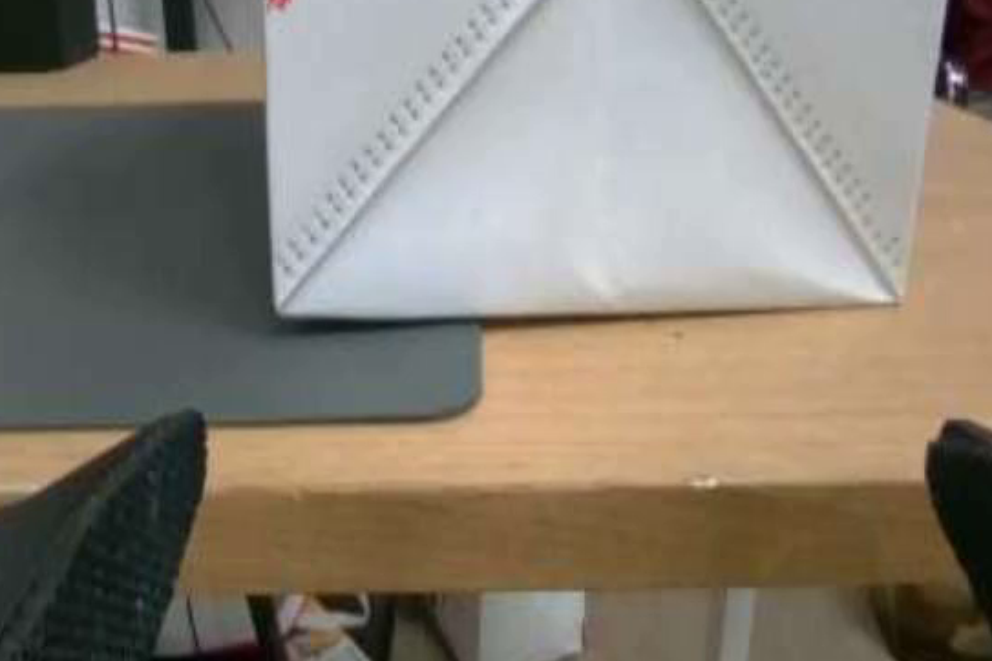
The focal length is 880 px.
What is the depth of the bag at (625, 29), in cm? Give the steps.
Physical size: about 19.4 cm
Endpoints: (267, 29), (939, 29)
Apparent size = 939 - 267 = 672 px
Depth = focal length * physical size / apparent size = 880 * 19.4 / 672 = 25.4 cm
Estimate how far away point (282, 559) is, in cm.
18.2
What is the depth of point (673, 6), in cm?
24.9
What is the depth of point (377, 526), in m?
0.180
